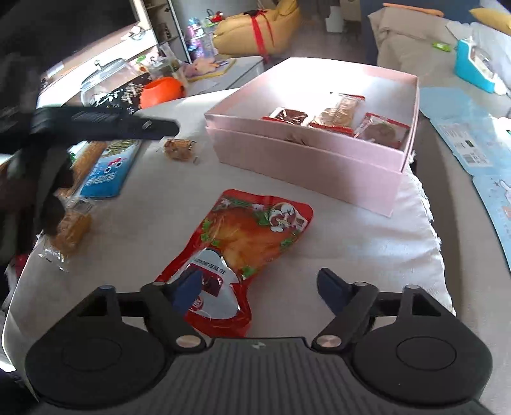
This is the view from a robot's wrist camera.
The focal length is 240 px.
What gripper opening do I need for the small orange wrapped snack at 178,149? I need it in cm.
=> Maybe 3.0 cm.
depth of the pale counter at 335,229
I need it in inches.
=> The depth is 7.4 in.
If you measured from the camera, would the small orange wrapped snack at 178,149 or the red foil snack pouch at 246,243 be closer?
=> The nearer one is the red foil snack pouch.
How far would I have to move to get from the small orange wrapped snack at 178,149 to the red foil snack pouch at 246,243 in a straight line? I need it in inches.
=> Somewhere around 8.5 in.
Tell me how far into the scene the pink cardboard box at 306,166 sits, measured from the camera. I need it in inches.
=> Looks like 7.8 in.
